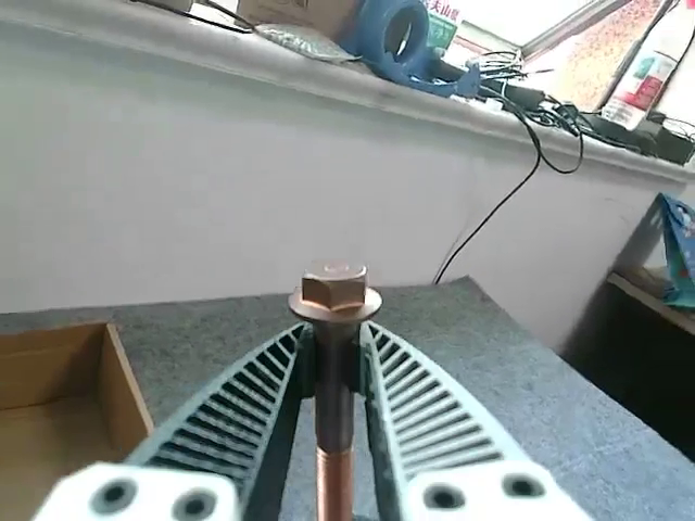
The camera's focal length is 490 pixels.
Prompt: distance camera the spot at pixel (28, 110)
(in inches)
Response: 13.7

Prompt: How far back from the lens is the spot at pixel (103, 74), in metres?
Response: 0.366

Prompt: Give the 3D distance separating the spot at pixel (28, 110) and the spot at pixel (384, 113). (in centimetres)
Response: 33.6

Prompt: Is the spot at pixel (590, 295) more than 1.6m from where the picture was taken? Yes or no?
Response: No.

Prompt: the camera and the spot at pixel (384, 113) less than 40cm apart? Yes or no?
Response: No.

